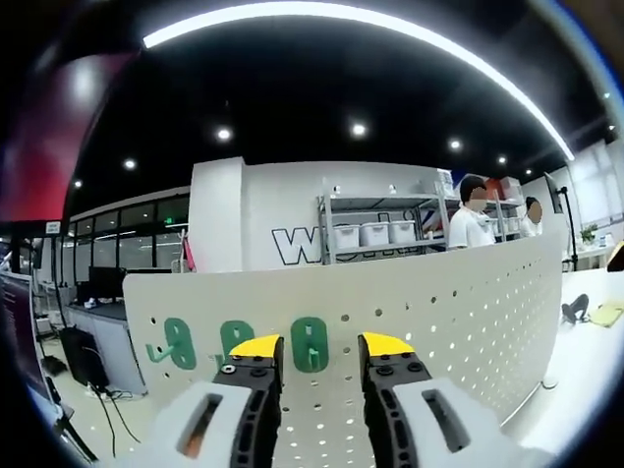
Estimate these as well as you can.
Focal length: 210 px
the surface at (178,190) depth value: 3.0 metres.
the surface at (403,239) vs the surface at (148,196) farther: The surface at (148,196).
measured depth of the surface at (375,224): 2.2 metres.
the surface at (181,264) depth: 2.1 metres.
